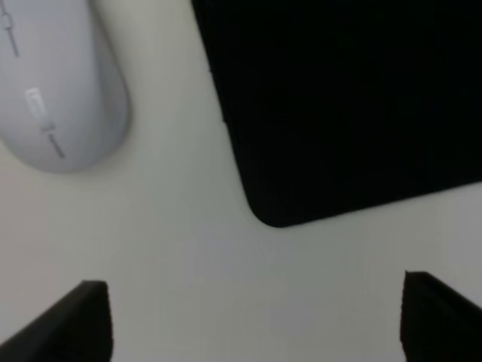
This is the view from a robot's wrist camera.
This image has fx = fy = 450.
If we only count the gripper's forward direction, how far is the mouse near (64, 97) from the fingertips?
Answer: Roughly 8.8 cm.
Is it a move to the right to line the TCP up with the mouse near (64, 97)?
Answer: No
